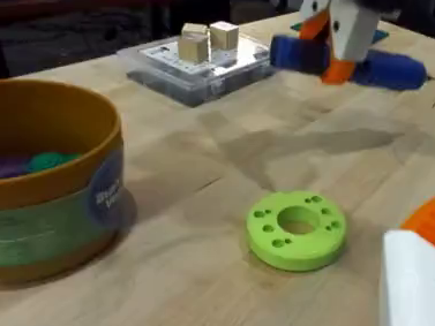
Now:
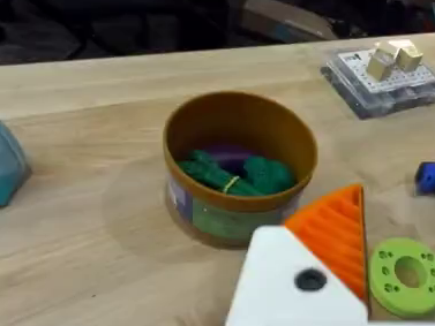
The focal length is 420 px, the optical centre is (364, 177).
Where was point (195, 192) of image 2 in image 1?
out of view
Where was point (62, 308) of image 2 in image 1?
out of view
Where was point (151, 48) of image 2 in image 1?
out of view
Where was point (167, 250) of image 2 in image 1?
out of view
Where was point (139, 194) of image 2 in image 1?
out of view
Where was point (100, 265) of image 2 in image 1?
out of view
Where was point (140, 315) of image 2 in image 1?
out of view
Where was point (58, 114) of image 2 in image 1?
out of view
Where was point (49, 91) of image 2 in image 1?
out of view
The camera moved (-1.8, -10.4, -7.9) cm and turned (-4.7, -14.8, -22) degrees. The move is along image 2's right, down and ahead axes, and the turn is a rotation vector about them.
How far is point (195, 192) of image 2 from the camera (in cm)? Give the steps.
Match in image 1: out of view, so can't triangulate
Depth by eye ~ 36.7 cm
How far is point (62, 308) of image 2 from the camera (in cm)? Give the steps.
Match in image 1: out of view, so can't triangulate
Depth by eye ~ 35.7 cm
